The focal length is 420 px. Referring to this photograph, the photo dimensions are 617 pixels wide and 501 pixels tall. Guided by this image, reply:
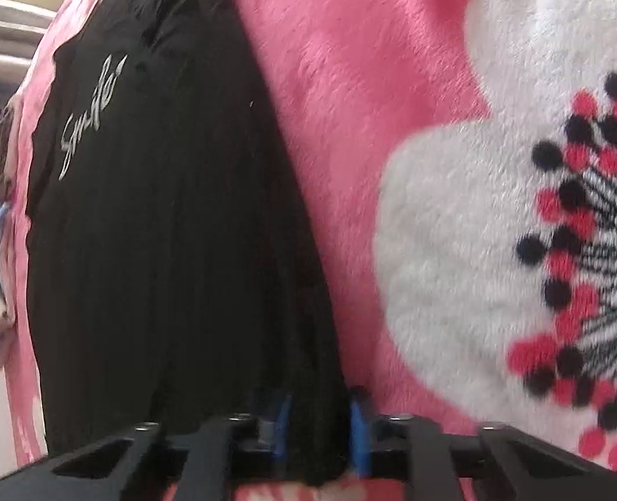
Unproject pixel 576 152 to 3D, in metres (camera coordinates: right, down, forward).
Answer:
(0.086, -0.034, 0.117)

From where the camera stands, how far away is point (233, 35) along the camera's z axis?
0.226m

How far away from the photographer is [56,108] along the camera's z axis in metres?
0.509

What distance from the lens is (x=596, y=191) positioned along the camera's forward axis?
11.1 centimetres

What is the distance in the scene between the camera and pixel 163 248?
9.68 inches

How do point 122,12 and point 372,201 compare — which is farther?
point 122,12

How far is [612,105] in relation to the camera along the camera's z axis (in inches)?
4.25

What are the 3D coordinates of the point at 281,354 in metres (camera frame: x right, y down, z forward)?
(-0.011, 0.042, 0.170)

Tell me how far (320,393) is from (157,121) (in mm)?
215

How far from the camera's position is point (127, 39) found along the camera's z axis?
35.3 cm

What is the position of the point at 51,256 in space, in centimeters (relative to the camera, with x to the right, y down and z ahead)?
(-28.2, 0.0, 40.9)

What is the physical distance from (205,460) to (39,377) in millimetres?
496

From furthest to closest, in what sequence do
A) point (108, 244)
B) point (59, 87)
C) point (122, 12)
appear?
point (59, 87) > point (122, 12) > point (108, 244)

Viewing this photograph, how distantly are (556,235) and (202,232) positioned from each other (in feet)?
0.552

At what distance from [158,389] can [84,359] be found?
5.50 inches

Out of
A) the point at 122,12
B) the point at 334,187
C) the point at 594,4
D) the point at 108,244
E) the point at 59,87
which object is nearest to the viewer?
the point at 594,4

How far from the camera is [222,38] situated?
23.3 centimetres

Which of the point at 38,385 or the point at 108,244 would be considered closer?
the point at 108,244

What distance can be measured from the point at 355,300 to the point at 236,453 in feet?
0.313

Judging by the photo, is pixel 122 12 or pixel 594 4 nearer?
pixel 594 4

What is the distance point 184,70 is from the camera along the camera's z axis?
0.255 meters

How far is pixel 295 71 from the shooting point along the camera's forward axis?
0.202 meters

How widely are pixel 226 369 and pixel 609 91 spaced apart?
0.194m
